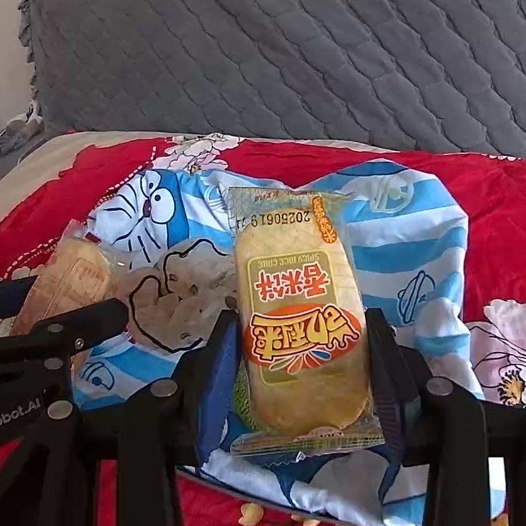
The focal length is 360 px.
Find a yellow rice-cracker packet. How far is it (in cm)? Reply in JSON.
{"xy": [301, 312], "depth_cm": 10.8}
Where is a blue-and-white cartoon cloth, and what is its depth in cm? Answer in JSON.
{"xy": [408, 230], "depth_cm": 25.4}
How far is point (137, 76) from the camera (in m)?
0.529
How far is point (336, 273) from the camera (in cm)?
11.4
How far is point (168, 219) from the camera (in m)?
0.319
